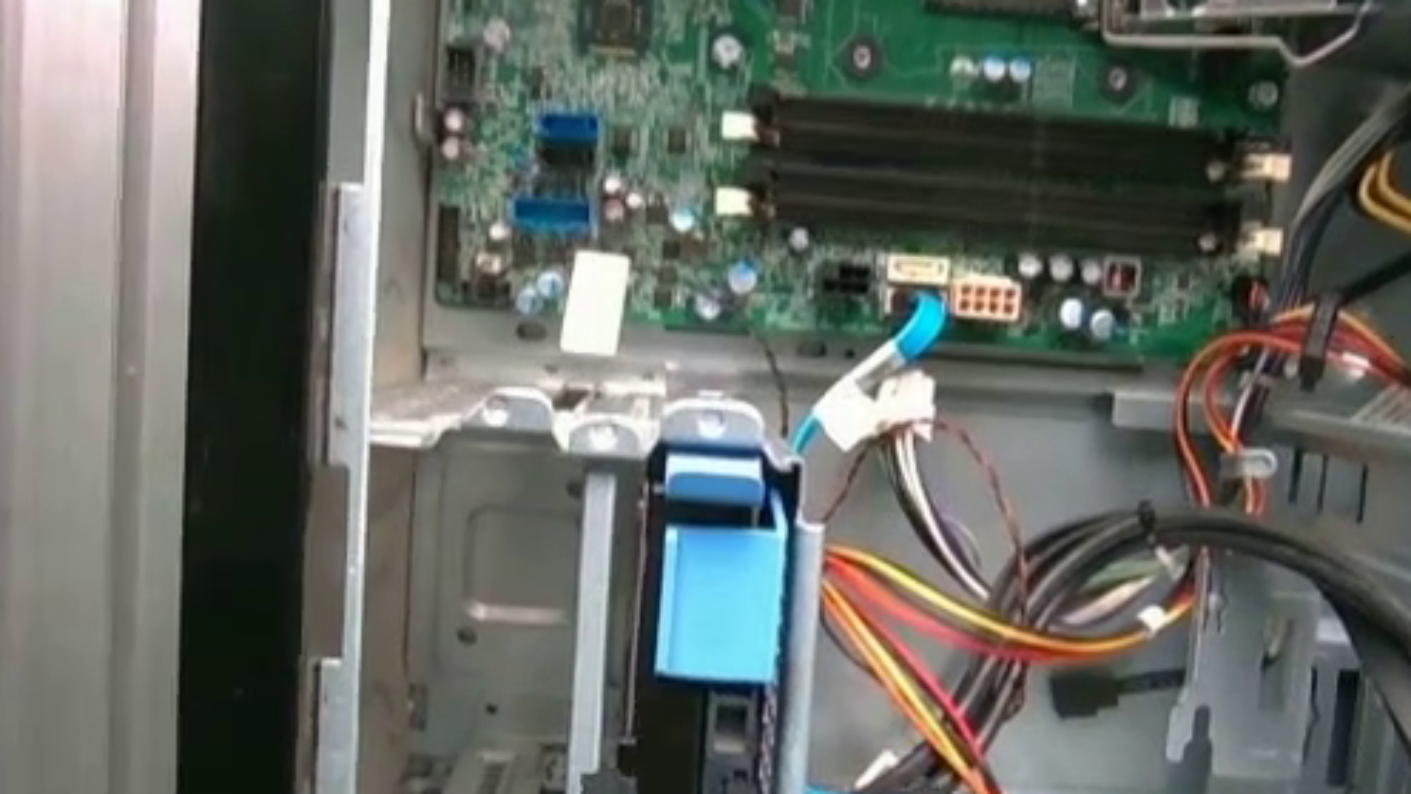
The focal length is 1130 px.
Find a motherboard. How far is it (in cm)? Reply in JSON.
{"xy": [854, 4], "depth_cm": 32.4}
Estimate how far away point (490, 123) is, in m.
0.324
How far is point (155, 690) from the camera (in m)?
0.355
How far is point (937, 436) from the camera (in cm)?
34.7
